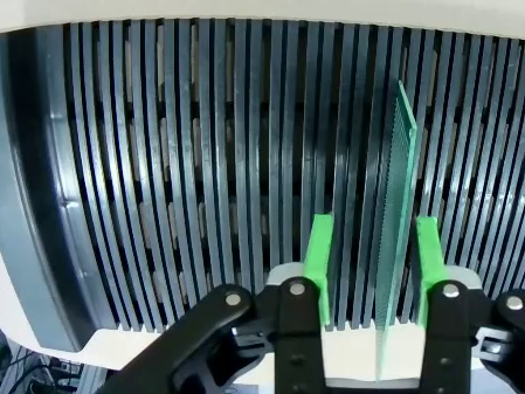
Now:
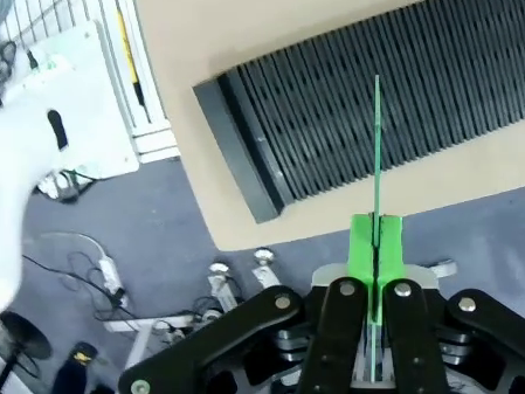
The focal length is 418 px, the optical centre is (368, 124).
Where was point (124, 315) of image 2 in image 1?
out of view
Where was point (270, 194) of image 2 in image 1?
[66, 305]
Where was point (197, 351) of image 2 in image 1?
on the gripper
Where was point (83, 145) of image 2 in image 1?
out of view
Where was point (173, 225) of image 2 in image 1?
hidden
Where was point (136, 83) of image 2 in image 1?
out of view
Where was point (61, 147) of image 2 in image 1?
out of view
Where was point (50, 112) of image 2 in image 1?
out of view
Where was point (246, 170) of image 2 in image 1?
[27, 249]
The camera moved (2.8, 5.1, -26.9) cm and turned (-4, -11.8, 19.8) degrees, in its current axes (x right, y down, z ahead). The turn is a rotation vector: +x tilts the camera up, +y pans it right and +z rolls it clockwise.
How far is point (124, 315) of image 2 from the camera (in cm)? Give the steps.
Same point in image 1: out of view, so can't triangulate
Estimated depth ≈ 161.5 cm
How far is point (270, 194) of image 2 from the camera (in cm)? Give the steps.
Same point in image 1: (66, 305)
Lens distortion: too large to triangulate
Estimated depth ≈ 48.2 cm
